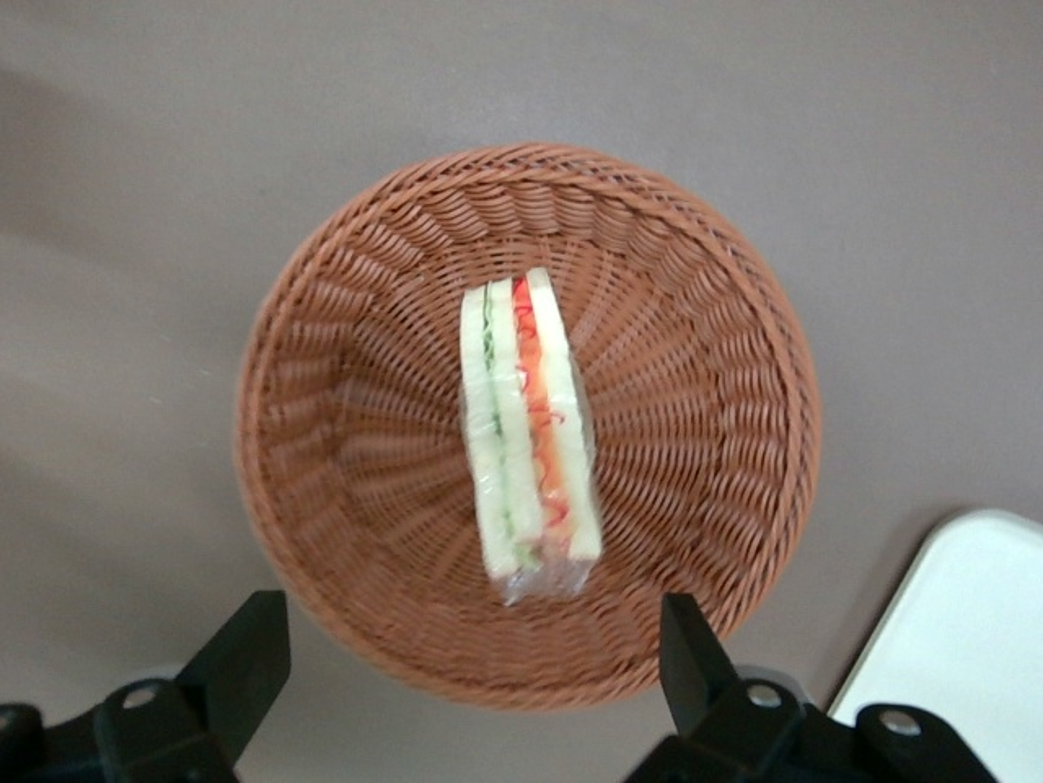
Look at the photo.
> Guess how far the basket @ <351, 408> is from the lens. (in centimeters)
36 centimeters.
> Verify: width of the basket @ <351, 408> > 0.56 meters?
Nope.
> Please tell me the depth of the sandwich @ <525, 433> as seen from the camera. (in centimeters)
27 centimeters.
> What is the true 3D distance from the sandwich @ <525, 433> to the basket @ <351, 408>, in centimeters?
14 centimeters.
